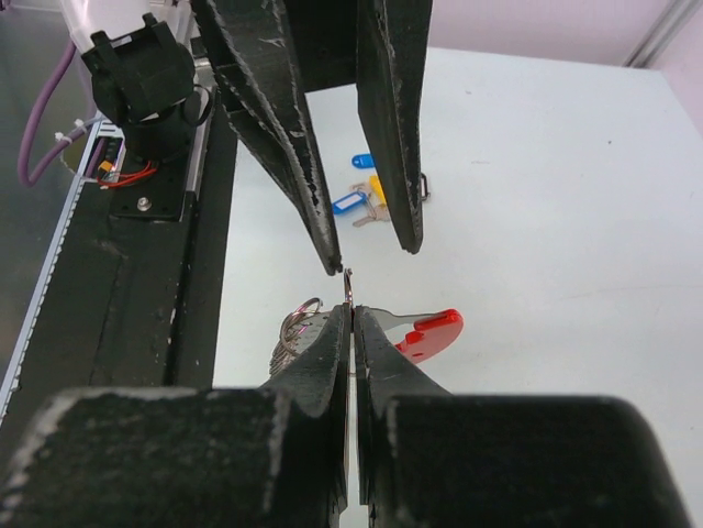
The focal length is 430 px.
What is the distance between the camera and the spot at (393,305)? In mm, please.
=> 445mm
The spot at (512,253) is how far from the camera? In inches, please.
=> 19.7in
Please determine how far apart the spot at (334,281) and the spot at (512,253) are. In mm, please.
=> 213mm
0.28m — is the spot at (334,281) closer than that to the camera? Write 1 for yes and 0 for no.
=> 0
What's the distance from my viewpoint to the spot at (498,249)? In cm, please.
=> 50.0cm
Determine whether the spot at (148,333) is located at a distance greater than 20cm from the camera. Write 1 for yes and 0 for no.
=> 1
